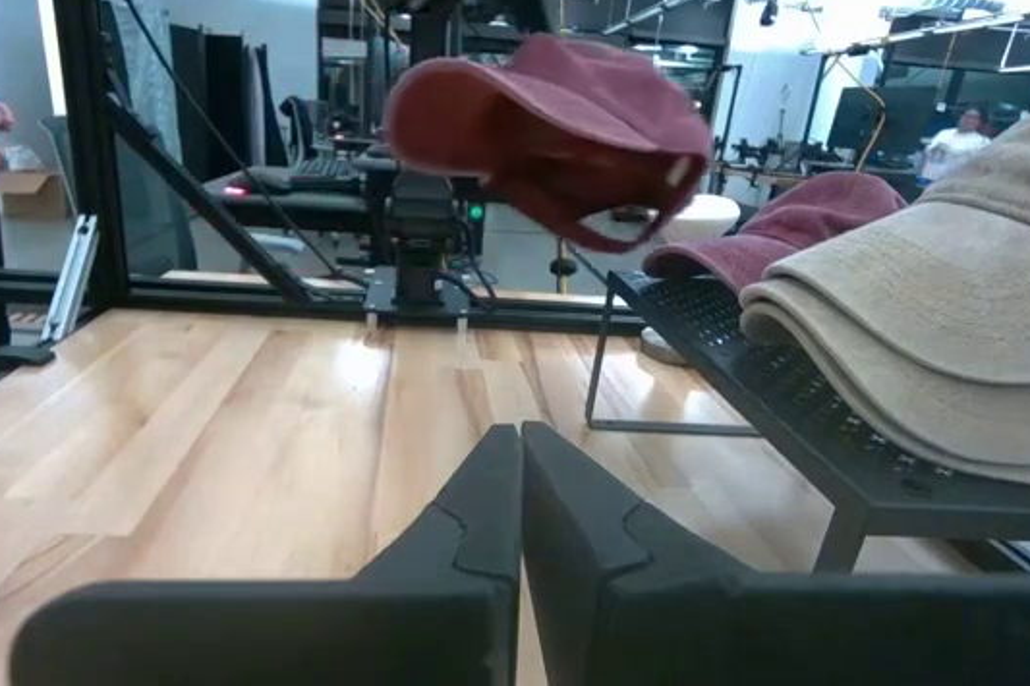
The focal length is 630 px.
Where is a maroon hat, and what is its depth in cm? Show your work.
Pixel: (572, 167)
Opposite edges: (422, 64), (692, 188)
Size in pixels = sqrt((692 - 422)^2 + (188 - 64)^2) = 297 px
Actual size: about 18.2 cm
Distance from the camera = focal length * actual size / size in pixels = 630 * 18.2 / 297 = 38.6 cm
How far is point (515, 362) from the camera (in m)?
0.669
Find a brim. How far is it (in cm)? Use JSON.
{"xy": [959, 283], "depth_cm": 26.0}
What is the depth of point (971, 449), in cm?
22.9
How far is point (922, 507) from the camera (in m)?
0.209
